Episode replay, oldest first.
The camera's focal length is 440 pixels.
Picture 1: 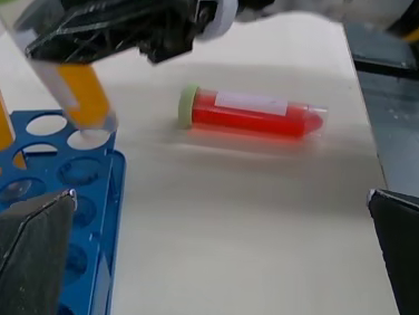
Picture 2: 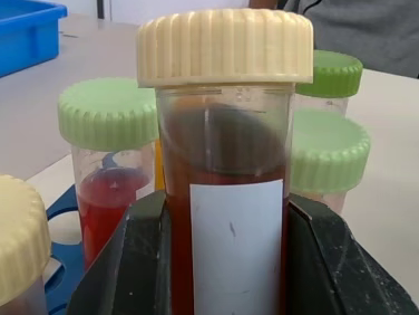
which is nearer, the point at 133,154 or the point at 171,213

the point at 171,213

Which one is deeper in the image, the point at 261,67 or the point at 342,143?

the point at 342,143

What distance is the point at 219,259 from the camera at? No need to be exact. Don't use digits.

eight centimetres

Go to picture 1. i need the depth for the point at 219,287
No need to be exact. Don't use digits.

twenty-five centimetres

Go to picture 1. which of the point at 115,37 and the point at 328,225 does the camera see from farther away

the point at 328,225

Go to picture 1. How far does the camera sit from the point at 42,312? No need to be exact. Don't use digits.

eight centimetres

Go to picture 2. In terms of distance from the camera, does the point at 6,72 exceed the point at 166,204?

yes

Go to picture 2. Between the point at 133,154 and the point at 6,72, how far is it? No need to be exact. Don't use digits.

forty centimetres

